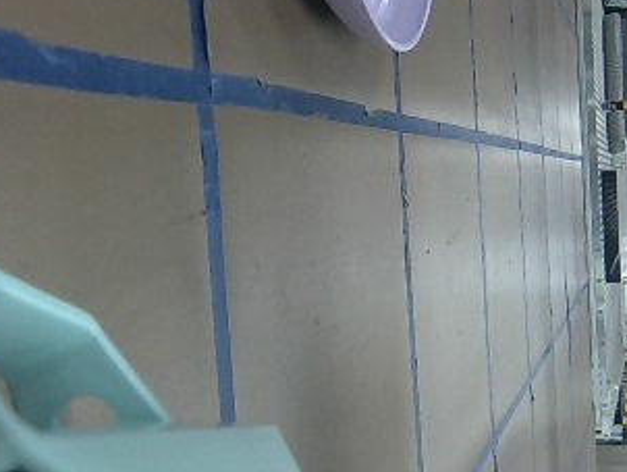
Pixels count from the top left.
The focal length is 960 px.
- the surface at x=61, y=202 camera range (meters): 0.219
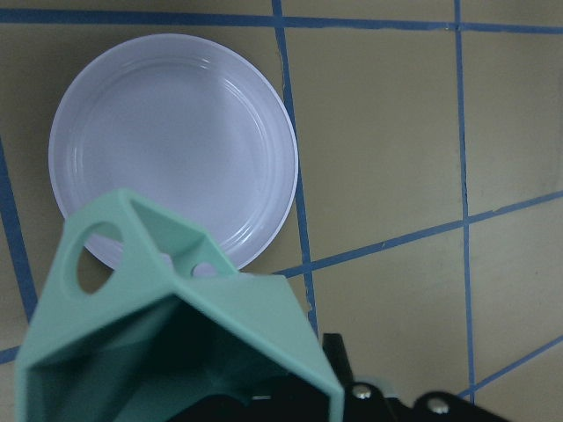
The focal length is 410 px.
- the surface at x=396, y=324 camera range (meters): 0.457
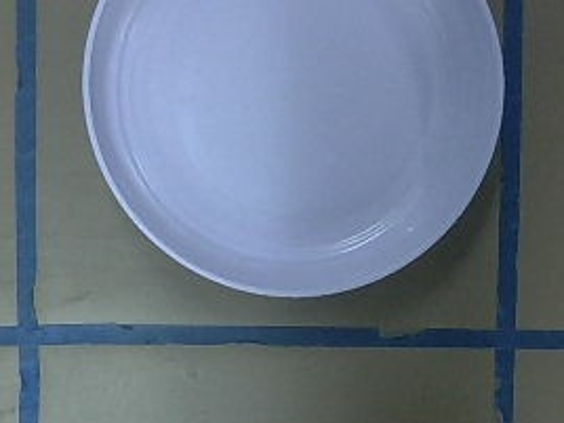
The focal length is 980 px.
- the surface at x=482, y=87 camera range (meters): 0.484
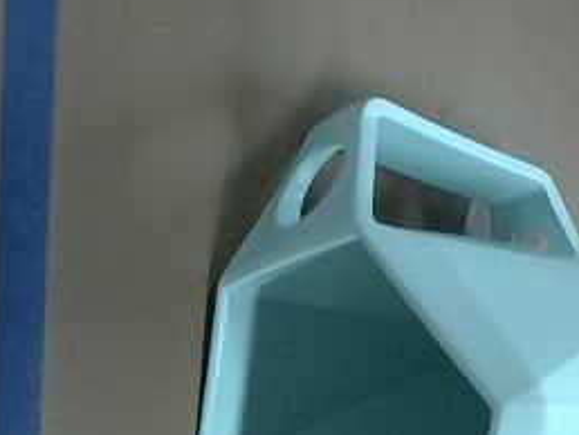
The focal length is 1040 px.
- the surface at x=530, y=353 camera range (meters): 0.187
